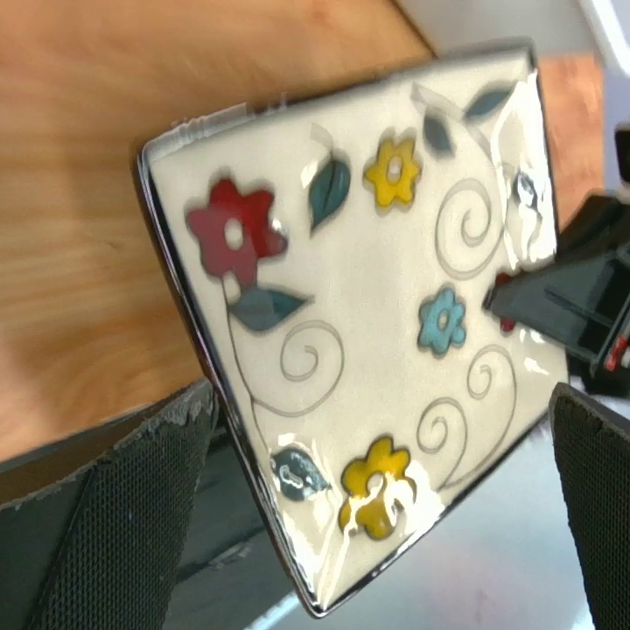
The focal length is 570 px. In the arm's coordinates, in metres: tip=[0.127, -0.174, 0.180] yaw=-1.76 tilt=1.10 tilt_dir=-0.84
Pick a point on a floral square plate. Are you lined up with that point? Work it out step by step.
Floral square plate: at (351, 206)
Where the gripper would land, going straight down: (223, 363)
Error right in the picture: about 0.062 m
Error up in the picture: about 0.059 m
Picture right, in the arm's axes = (cos(yaw), sin(yaw)) = (cos(-1.76), sin(-1.76)) = (-0.188, -0.982)
Picture up, in the arm's axes = (-sin(yaw), cos(yaw)) = (0.982, -0.188)
Move = error right * picture right + error up * picture up = 0.062 * (-0.188, -0.982) + 0.059 * (0.982, -0.188) = (0.046, -0.072) m
New position = tip + move = (0.127, -0.174) + (0.046, -0.072) = (0.173, -0.246) m
Length of the move = sqrt(0.046^2 + (-0.072)^2) = 0.085 m
Lined up (within 0.02 m)? 0.085 >= 0.02, so no
